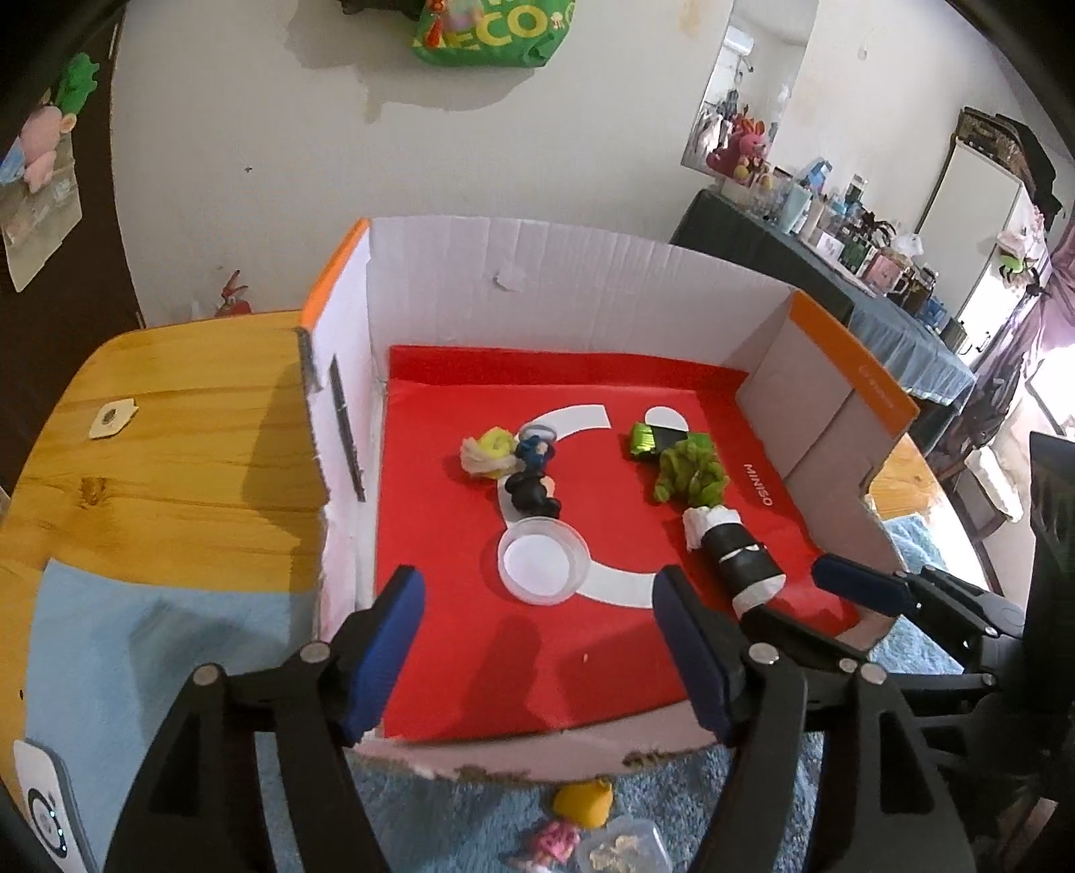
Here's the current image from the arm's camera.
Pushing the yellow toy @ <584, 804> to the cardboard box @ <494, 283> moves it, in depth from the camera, farther
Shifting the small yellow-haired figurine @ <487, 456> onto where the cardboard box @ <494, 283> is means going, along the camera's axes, 1 mm to the right, 95 mm up and 9 mm forward.
